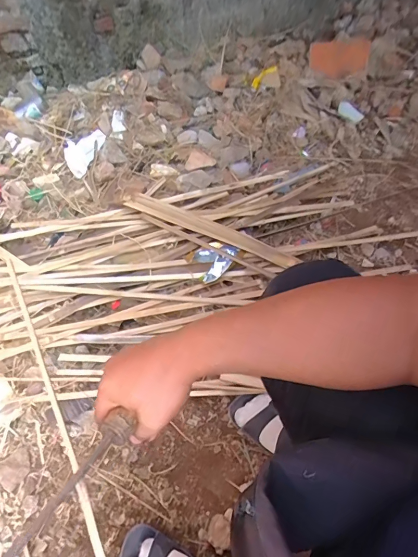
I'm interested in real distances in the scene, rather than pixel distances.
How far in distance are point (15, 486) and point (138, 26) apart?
4.802 ft

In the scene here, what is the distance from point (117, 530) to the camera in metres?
0.662

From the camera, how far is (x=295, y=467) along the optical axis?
31.0 cm

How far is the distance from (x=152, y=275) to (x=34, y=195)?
44.9cm

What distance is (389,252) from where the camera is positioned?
954mm

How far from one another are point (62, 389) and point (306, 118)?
3.468ft

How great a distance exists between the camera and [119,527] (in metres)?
0.665

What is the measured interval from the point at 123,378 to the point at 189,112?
1.090m

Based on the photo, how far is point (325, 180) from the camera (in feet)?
3.596

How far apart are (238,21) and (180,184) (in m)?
0.913

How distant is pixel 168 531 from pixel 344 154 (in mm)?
1094

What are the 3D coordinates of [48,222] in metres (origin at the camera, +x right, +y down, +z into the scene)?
(-0.418, -0.147, 0.970)

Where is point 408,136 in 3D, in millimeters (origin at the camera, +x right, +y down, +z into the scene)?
(654, -464, 1229)

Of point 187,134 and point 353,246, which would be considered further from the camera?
point 187,134

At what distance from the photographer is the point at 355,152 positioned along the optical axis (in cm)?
117.4

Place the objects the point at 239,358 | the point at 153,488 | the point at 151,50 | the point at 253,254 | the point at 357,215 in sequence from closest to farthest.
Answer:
1. the point at 239,358
2. the point at 153,488
3. the point at 253,254
4. the point at 357,215
5. the point at 151,50

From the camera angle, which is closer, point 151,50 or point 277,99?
point 277,99

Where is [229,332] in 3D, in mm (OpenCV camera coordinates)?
(19, 50, 345)

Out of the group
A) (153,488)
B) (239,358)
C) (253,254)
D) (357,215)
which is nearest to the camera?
(239,358)

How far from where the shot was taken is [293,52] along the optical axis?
1492 mm

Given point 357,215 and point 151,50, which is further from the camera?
point 151,50

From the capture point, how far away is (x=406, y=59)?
1.477 metres

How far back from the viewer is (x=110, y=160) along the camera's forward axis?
1.105 meters
